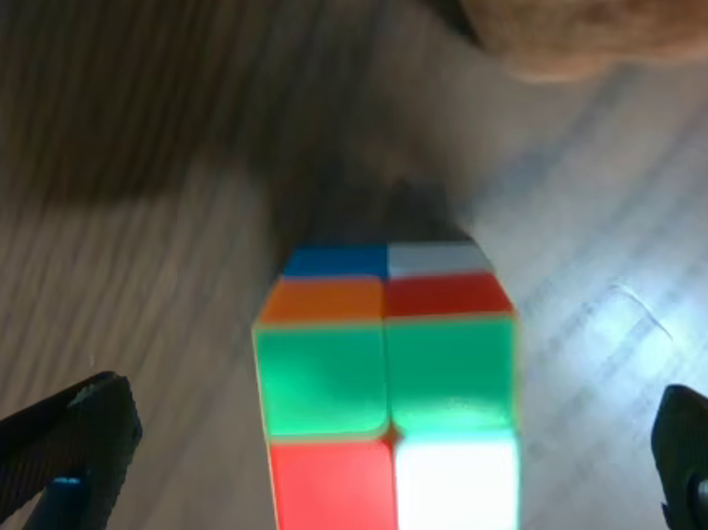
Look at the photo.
**If I wanted my jaws lined up with the green block @ column 322, row 380, how far would I slide sideways? Give it in millimeters. A rough figure will do.**
From here, 12 millimetres to the left.

**For alignment with the green block @ column 322, row 380, how much vertical motion in the tool frame does the gripper need? Give it in millimeters. A rough figure will do.**
3 millimetres up in the wrist view.

**how far away is the multicoloured cube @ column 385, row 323 from the camera in this shot
Give it in millimeters. A rough figure will do.**
It's about 99 millimetres away.

**How far does the hand need to go straight ahead to be even with the green block @ column 322, row 380? Give it in millimeters. A rough figure will do.**
Something like 8 millimetres.

**From the hand camera, give the multicoloured cube's vertical offset from the gripper centerline. Give it in millimeters. A rough figure will do.**
Roughly 14 millimetres up.

